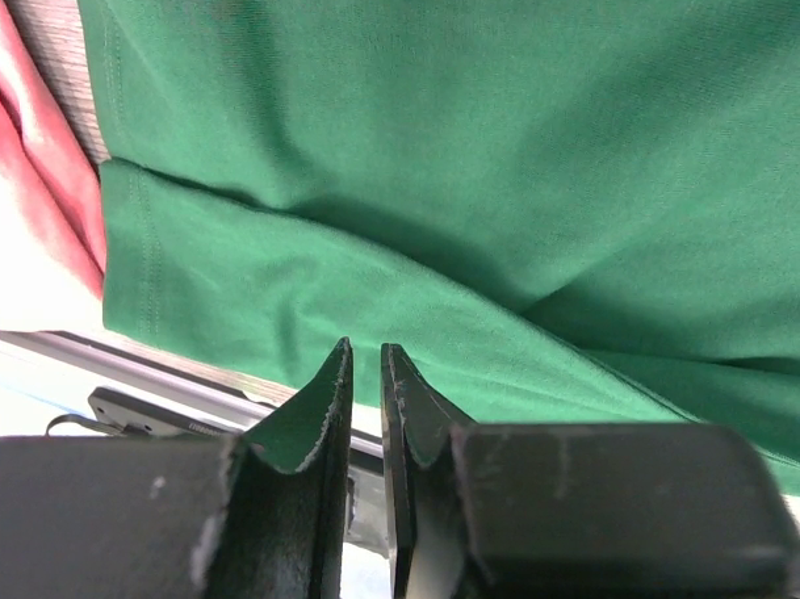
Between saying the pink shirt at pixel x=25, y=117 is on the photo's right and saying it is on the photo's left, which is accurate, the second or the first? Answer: the second
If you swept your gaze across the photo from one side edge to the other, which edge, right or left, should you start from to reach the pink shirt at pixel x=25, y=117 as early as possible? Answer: left
